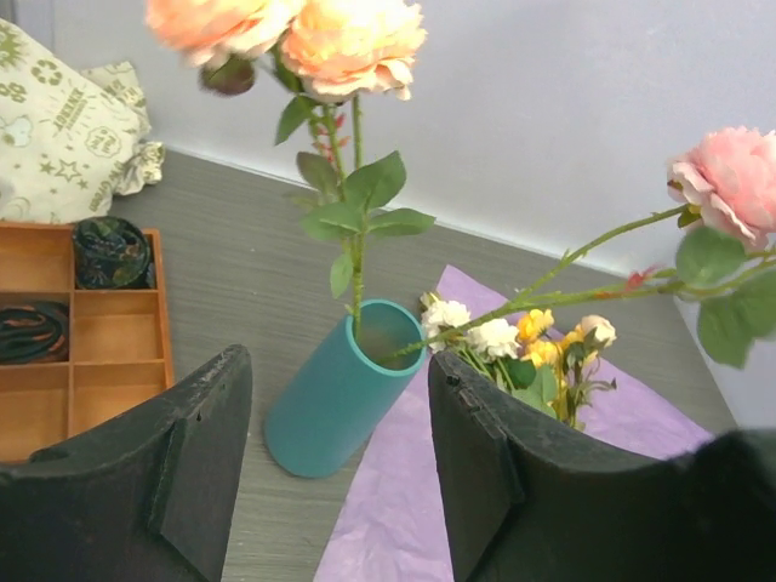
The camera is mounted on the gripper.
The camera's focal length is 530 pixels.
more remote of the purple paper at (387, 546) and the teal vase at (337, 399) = purple paper
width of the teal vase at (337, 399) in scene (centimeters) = 8
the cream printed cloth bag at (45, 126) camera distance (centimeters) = 57
